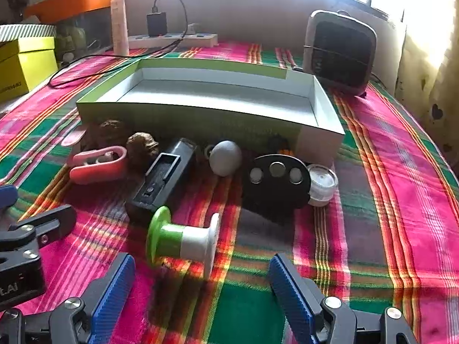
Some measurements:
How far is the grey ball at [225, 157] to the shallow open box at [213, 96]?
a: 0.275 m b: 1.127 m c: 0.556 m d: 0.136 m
d
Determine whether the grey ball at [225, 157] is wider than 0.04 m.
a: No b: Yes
a
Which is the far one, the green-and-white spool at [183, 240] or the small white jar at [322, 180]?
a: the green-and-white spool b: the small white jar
b
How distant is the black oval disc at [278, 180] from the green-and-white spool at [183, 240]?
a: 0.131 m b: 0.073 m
b
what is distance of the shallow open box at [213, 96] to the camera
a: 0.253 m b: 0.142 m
a
